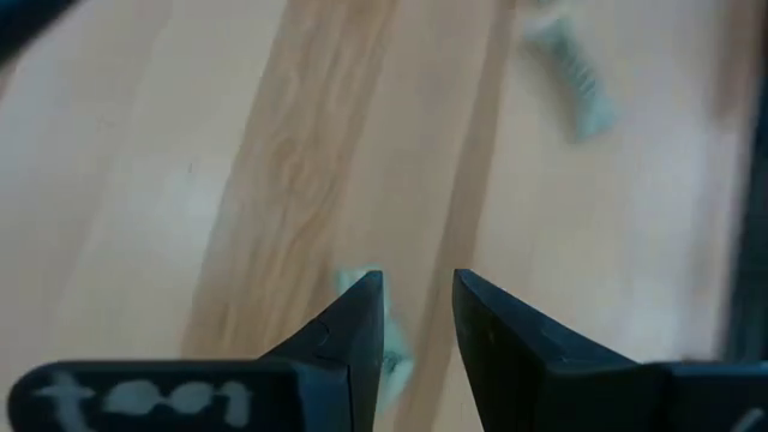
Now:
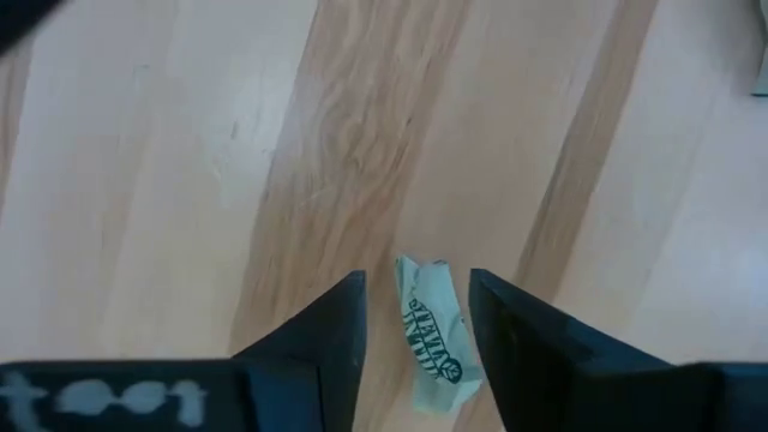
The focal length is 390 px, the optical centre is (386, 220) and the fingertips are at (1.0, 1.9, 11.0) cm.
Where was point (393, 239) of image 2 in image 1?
[331, 252]
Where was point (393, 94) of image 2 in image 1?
[324, 138]
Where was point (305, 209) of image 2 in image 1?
[254, 230]
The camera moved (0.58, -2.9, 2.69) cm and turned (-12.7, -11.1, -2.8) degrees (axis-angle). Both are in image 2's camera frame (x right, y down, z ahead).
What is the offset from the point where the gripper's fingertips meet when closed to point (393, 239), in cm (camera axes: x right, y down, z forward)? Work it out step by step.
Match in image 1: (331, 252)
Lens distortion: small
Corrected for the turn = (331, 252) rotated by (12.7, 11.1, 2.8) degrees = (408, 164)
Disparity in y = 164 - 239 = -75 px
Pixels from centre = 164 - 220 = -56 px
Depth = (focal length · move down - pixels from centre · move ahead) / disparity = (390 · (-2.9) - (-56) · 2.69) / (-75) = (-1131 - (-150.64)) / (-75) = -980.36 / (-75) = 13.1 cm
Right of the camera = (x - centre x) · depth / focal length = (393 - 386) · 13.1 / 390 = 0.2 cm
Down from the camera = (y - centre y) · depth / focal length = (239 - 220) · 13.1 / 390 = 0.6 cm
Offset = (right, down, depth) - fingertips = (0.2, 0.6, 13.1) - (1.0, 1.9, 11.0) = (-0.8, -1.3, 2.1) cm
Would the fingertips close on that exact spot? no
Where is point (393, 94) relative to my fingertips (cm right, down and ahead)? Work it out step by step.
Match in image 1: (324, 138)
Lens distortion: small
Corrected for the turn = (324, 138) rotated by (12.7, 11.1, 2.8) degrees = (405, 42)
Disparity in y = 42 - 94 = -52 px
Pixels from centre = 42 - 220 = -178 px
Depth = (focal length · move down - pixels from centre · move ahead) / disparity = (390 · (-2.9) - (-178) · 2.69) / (-52) = (-1131 - (-478.82)) / (-52) = -652.18 / (-52) = 12.5 cm
Right of the camera = (x - centre x) · depth / focal length = (393 - 386) · 12.5 / 390 = 0.2 cm
Down from the camera = (y - centre y) · depth / focal length = (94 - 220) · 12.5 / 390 = -4.0 cm
Offset = (right, down, depth) - fingertips = (0.2, -4.0, 12.5) - (1.0, 1.9, 11.0) = (-0.8, -5.9, 1.5) cm
Would the fingertips close on that exact spot? no
